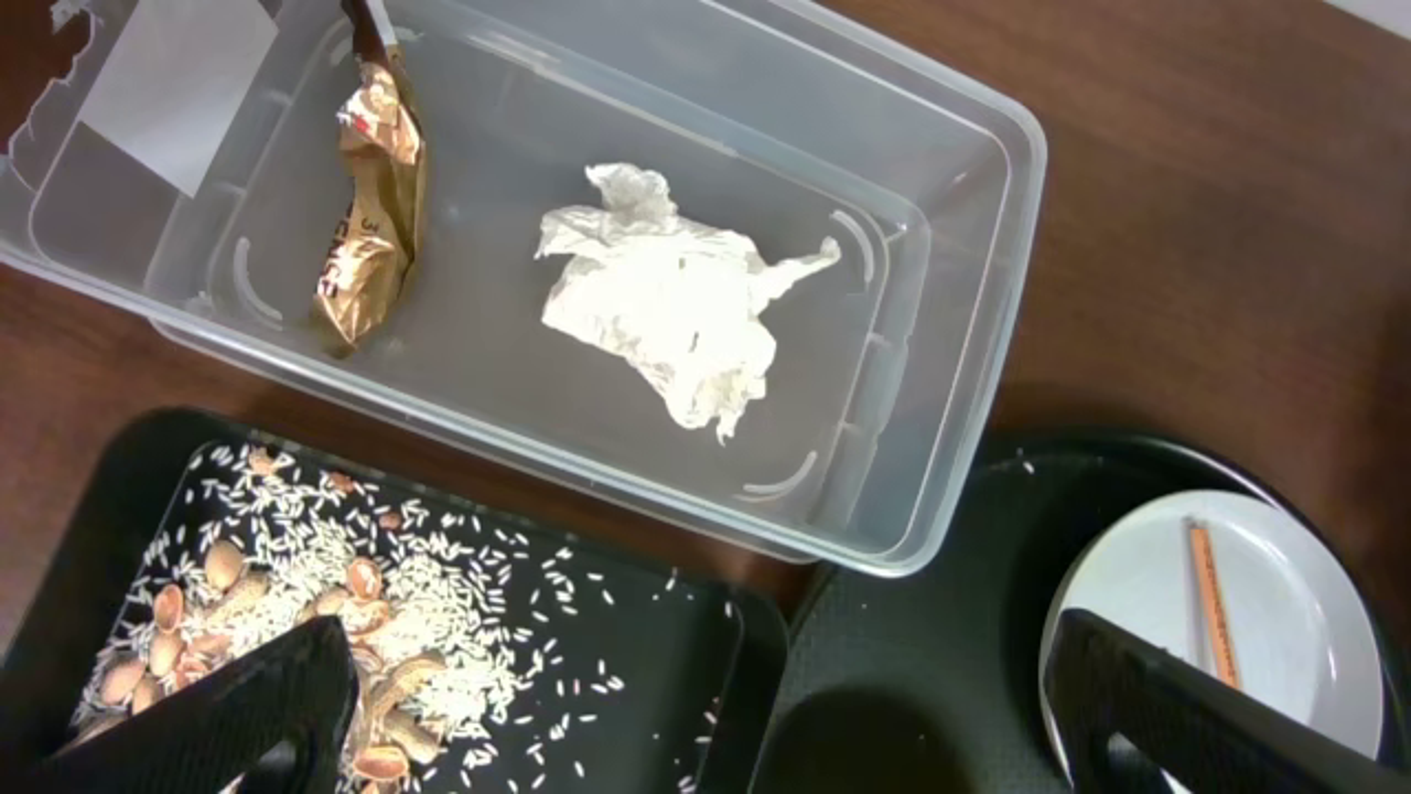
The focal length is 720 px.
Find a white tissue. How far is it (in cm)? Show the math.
Position in the image: (669, 285)
Edge pixels: (546, 218), (775, 342)
Apparent size = √((775 - 546)² + (342 - 218)²) = 260 px
True size ≈ 11.1 cm
Depth = focal length × true size / apparent size = 720 × 11.1 / 260 = 30.7 cm
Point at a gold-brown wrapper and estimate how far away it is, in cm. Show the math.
Position in the image: (369, 265)
Edge pixels: (360, 340), (392, 49)
Apparent size = √((392 - 360)² + (340 - 49)²) = 293 px
True size ≈ 12.7 cm
Depth = focal length × true size / apparent size = 720 × 12.7 / 293 = 31.2 cm
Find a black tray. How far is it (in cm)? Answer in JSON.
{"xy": [688, 638], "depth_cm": 32.8}
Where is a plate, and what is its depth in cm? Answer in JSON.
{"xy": [1295, 614], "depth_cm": 37.8}
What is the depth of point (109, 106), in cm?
23.6
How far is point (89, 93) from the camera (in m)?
0.228
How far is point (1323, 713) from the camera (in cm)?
37.2
